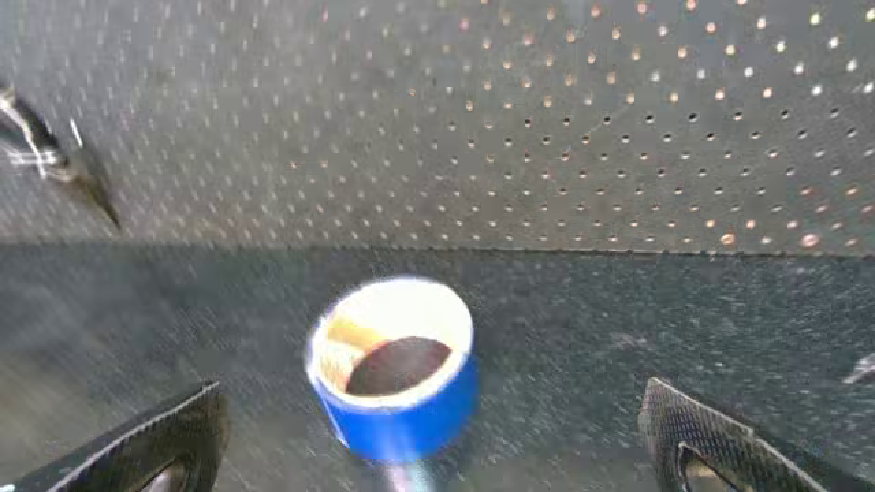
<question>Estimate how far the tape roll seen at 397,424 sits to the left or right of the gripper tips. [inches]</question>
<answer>left: 0.8 inches</answer>
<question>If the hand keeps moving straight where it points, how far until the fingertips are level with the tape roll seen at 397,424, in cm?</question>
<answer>7.4 centimeters</answer>
